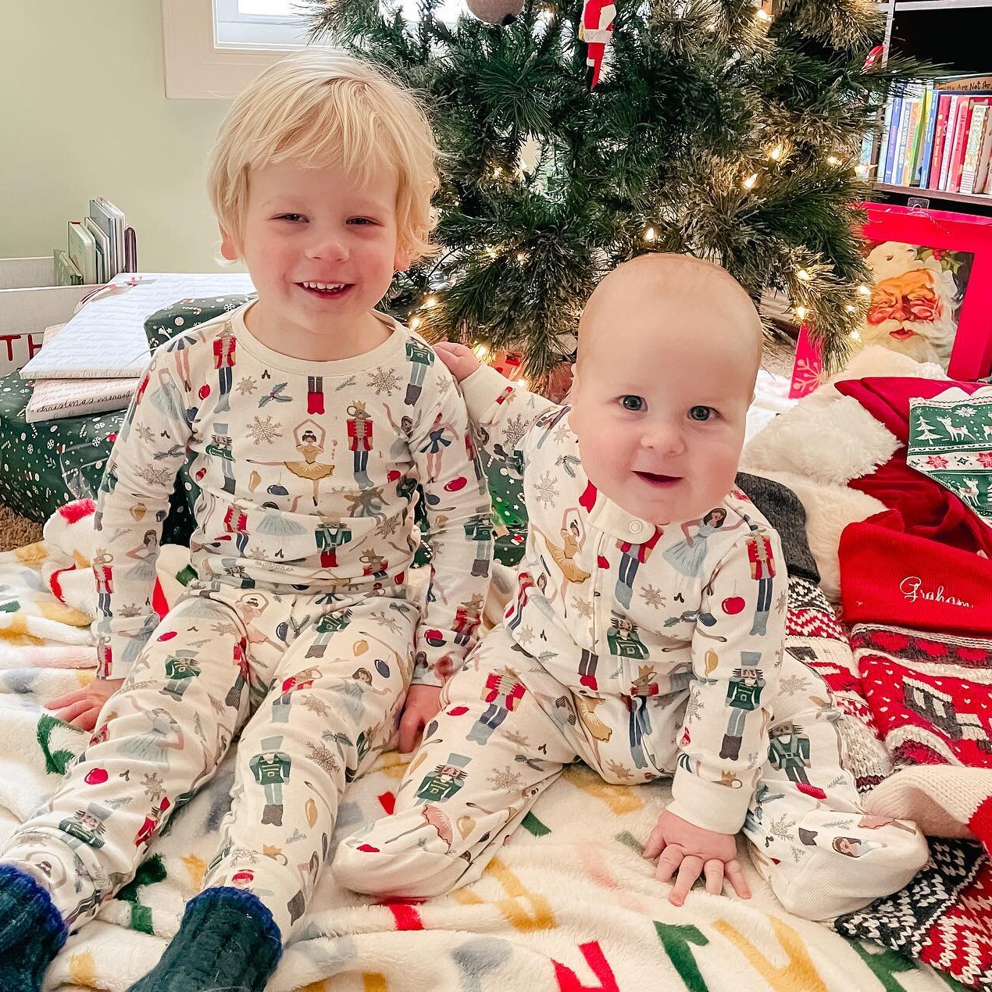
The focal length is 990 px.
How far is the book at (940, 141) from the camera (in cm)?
227.9
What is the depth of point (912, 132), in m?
2.355
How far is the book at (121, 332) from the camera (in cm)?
163.4
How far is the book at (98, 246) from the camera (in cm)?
188.1
